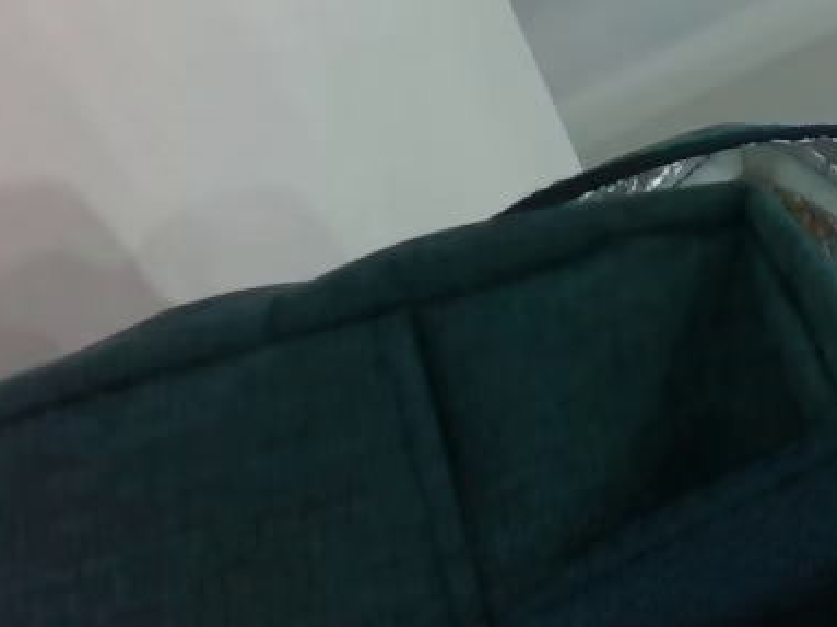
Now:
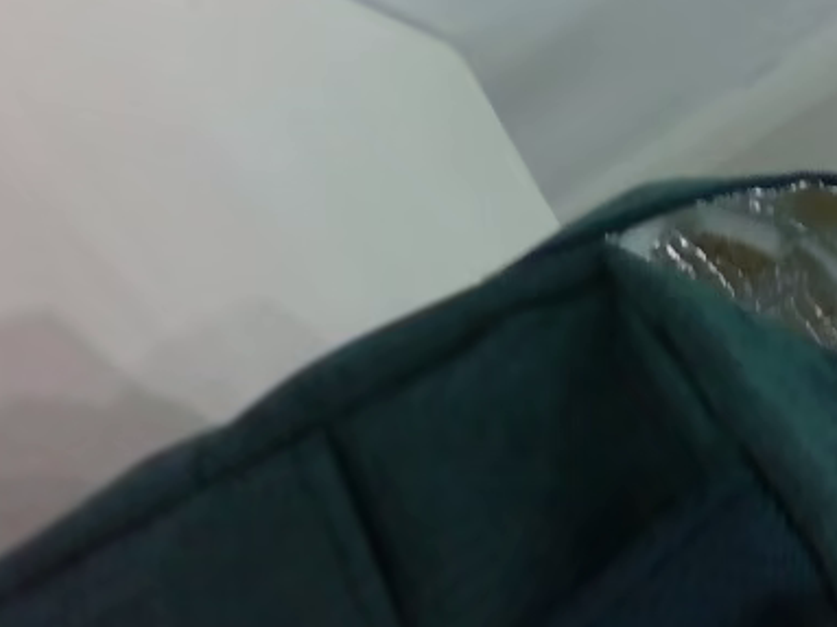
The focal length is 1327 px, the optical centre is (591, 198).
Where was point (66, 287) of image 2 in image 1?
[71, 151]
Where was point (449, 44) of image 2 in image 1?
out of view
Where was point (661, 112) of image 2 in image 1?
[676, 24]
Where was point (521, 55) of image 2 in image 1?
out of view
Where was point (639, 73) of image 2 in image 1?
out of view
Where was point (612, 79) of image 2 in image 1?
out of view
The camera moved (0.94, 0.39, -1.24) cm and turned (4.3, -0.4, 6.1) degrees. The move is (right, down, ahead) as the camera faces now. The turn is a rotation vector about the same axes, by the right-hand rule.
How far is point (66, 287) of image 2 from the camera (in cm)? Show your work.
Match in image 1: (71, 151)
Lens distortion: small
With the camera's turn undone = (71, 151) rotated by (-4.3, 0.4, -6.1) degrees = (84, 305)
Disparity in x = 84 - 66 = 18 px
Pixels from centre = 84 - 591 = -507 px
Depth = (focal length * move right - pixels from centre * move ahead) / disparity = (1327 * 0.94 - (-507) * (-1.24)) / 18 = (1247.38 - 628.68) / 18 = 618.7 / 18 = 34.4 cm
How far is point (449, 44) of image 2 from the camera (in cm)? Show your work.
Match in image 1: out of view, so can't triangulate
Depth ≈ 81.1 cm
